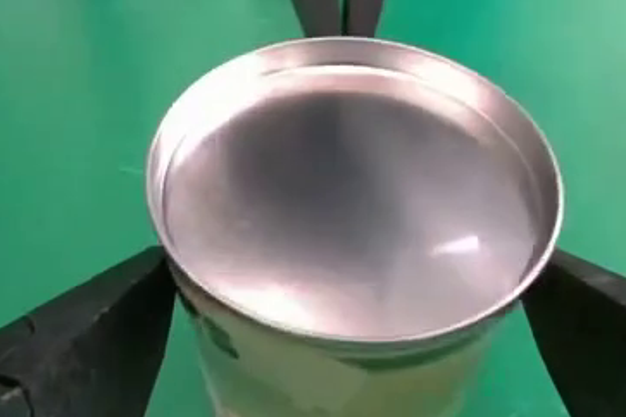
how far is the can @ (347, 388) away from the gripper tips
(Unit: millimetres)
28 mm
